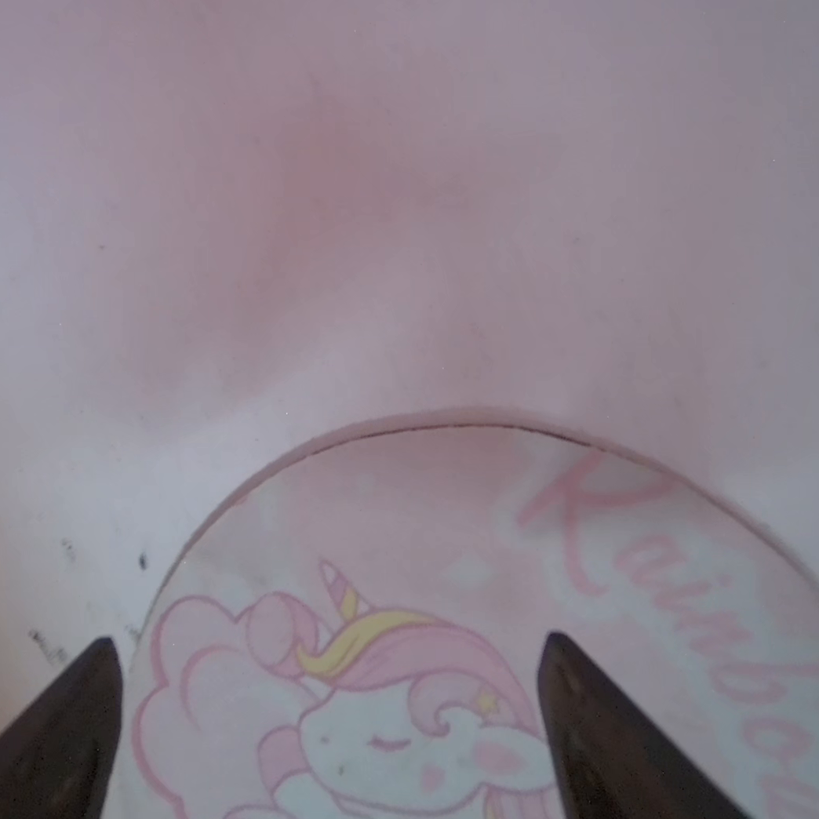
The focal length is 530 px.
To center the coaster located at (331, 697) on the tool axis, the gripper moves 3 mm to the left and 37 mm down.
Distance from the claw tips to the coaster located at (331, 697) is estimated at 42 mm.
